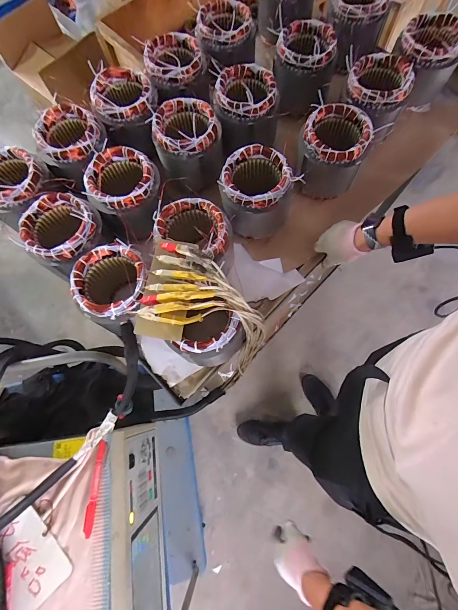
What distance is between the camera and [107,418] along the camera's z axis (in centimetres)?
56.3

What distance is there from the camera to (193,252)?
1.654 ft

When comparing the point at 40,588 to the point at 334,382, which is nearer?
the point at 40,588

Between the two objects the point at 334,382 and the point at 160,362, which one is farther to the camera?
the point at 334,382

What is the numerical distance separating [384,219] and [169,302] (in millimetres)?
421

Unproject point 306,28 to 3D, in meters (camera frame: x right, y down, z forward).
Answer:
(0.204, -0.732, 0.786)

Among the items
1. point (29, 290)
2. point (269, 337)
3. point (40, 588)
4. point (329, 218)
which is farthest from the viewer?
point (29, 290)

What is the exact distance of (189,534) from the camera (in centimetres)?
121.1

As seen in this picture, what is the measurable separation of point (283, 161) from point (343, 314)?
3.891ft

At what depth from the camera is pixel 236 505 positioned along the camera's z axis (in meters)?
1.325

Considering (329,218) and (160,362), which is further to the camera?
(329,218)

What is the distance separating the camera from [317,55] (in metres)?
0.742

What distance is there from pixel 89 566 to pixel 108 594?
0.166 ft

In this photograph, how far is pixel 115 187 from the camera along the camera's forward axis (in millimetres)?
736

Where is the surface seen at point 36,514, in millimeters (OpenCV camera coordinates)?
(-325, 354, 540)

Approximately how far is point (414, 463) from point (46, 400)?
80.4cm

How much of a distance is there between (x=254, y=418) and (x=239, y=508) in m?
0.359

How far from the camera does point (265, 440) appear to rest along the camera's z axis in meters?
1.358

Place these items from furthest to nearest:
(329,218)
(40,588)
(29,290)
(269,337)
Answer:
1. (29,290)
2. (269,337)
3. (329,218)
4. (40,588)

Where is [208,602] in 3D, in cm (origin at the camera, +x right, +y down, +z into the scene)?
(-8.2, 119.0, 128.0)

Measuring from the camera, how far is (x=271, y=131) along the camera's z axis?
0.874 meters

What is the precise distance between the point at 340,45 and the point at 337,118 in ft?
0.902

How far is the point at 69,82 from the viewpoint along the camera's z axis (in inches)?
61.45
